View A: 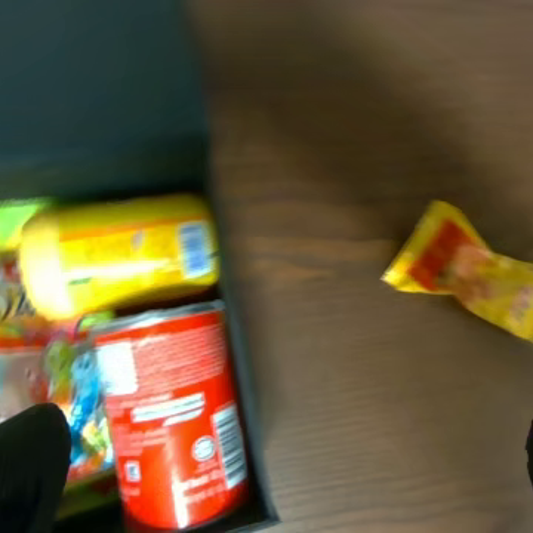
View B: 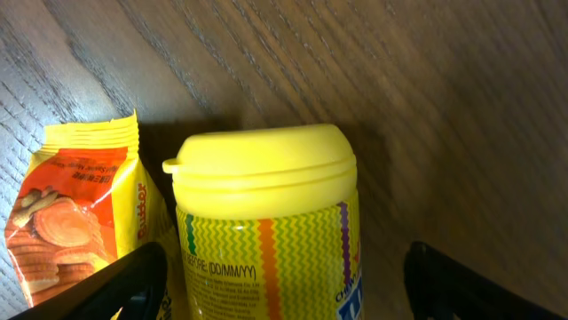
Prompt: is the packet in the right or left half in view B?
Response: left

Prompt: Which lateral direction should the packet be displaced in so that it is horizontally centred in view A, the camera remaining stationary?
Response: left

